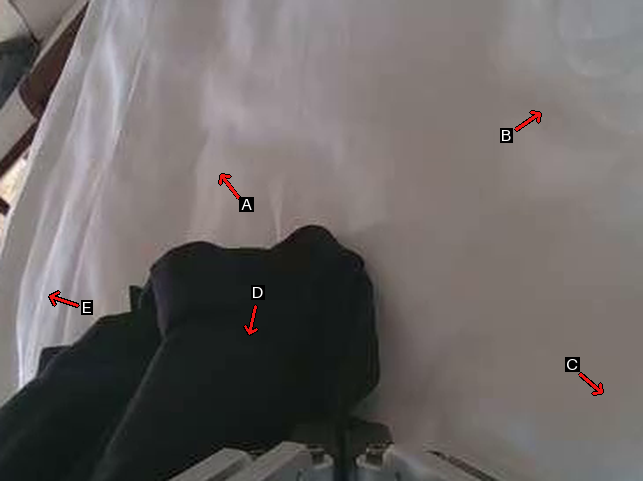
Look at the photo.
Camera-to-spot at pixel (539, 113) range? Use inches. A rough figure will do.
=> 9 inches
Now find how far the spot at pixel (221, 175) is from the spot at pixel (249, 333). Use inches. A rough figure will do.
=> 6 inches
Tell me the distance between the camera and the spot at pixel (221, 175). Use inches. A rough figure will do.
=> 15 inches
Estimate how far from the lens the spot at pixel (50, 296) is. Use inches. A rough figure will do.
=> 18 inches
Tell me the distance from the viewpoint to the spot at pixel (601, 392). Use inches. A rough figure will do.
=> 6 inches
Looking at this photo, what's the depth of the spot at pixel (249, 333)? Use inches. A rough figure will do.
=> 9 inches
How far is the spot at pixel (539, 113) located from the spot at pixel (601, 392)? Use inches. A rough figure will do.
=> 4 inches
